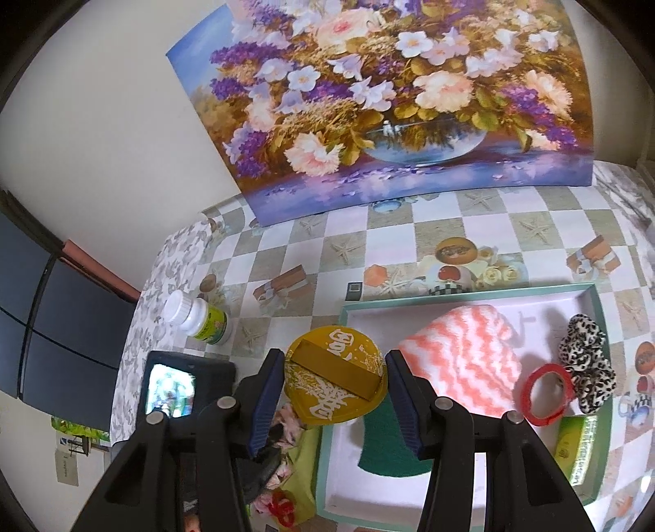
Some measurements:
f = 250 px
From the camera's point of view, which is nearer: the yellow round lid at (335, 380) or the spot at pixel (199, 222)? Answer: The yellow round lid at (335, 380)
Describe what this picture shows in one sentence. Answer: A black two-jawed gripper is over a table with a checked cloth, where a round yellow lid, a tray of cloths and small items, a white bottle and a lit screen sit below a floral painting.
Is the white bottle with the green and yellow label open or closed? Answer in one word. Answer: Closed
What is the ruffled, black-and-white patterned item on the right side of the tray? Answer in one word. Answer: Scrunchie
